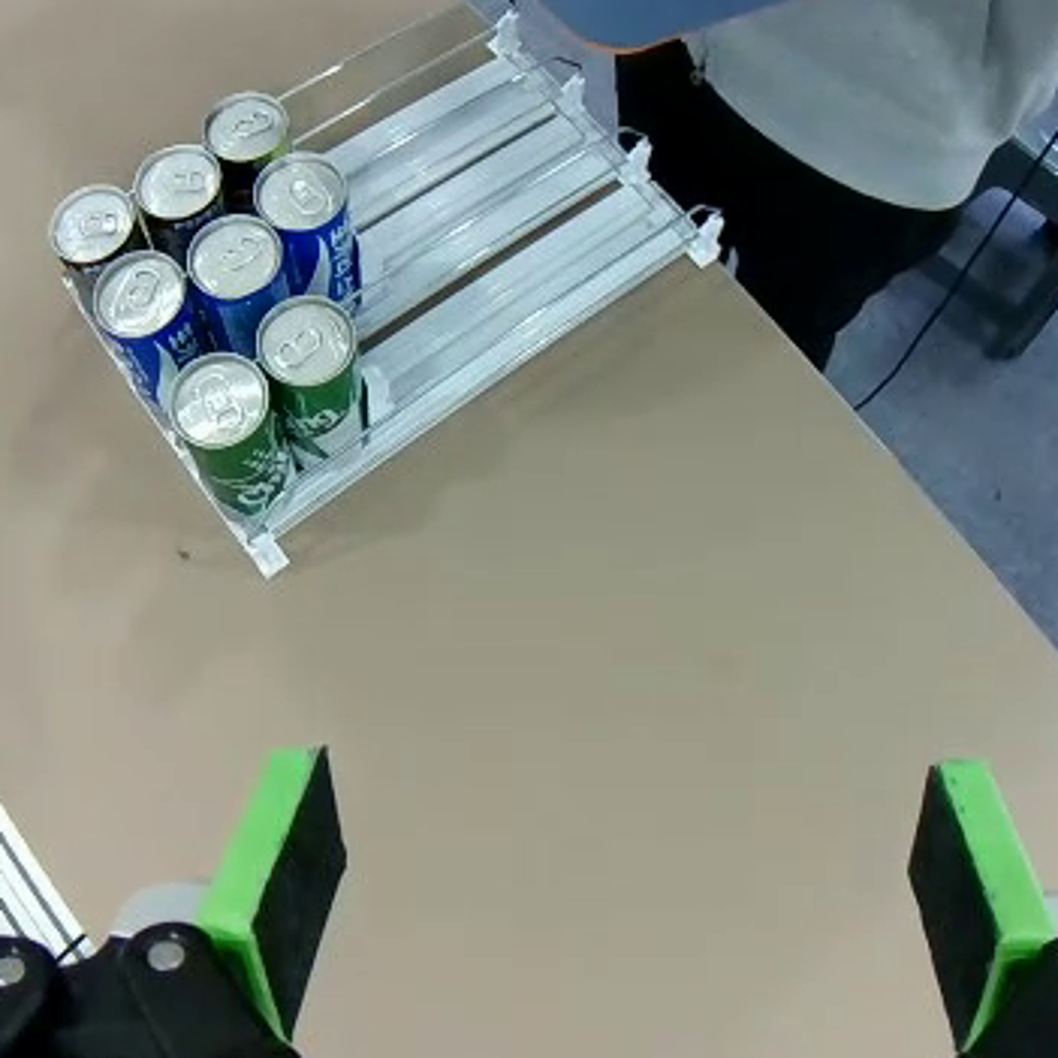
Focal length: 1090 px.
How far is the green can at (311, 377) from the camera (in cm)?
56.4
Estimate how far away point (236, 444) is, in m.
0.52
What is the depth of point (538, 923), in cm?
59.2
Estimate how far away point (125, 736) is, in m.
0.59
